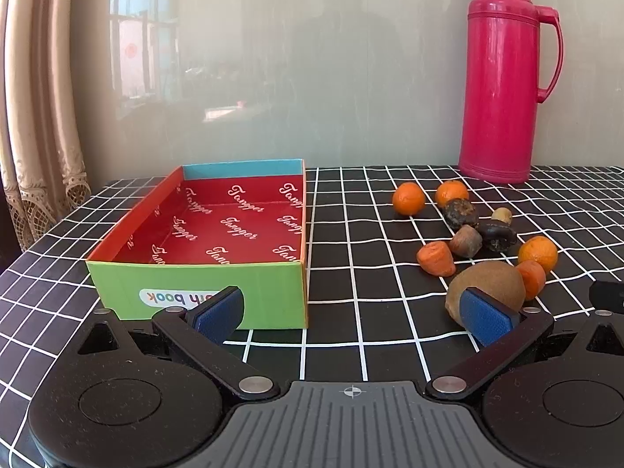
If rows were numbered upward starting from the bottom edge, which of the small orange at 452,189 or the kiwi would be in a lower-numbered row?
The kiwi.
If you kept only the pixel columns with index above width / 2, would the kiwi still be visible?
Yes.
Which border of the image, left or right, is farther from the orange fruit at 408,198?
Left.
Should the photographer's focus distance for the kiwi be set nearer or farther compared with that for the orange fruit at 408,198?
Nearer.
If the orange fruit at 408,198 were knocked straight sideways toward the farther of the photo's left and right edges, which edge would it head for, left or right?
Left.
